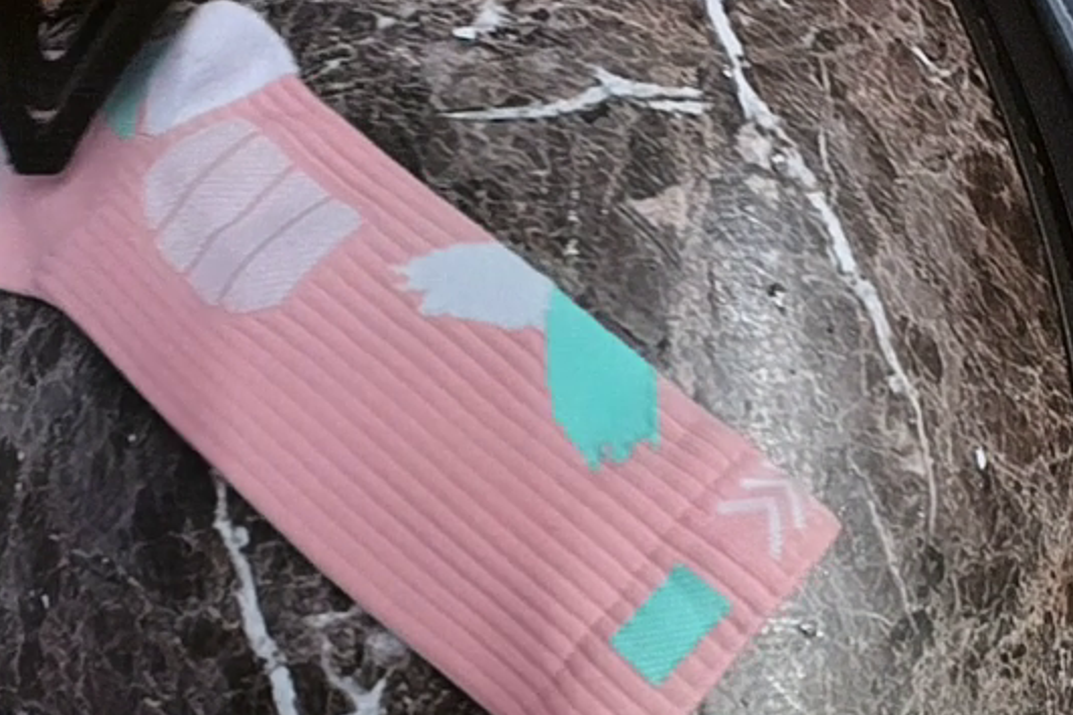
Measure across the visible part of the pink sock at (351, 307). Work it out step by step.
True span: about 8.2 cm
Edges: (225, 475), (435, 196)
Span in the image = sqrt((435 - 225)^2 + (475 - 196)^2) = 349 px
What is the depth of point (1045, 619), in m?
0.145
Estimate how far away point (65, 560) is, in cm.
15.2
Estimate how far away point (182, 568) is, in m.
0.151
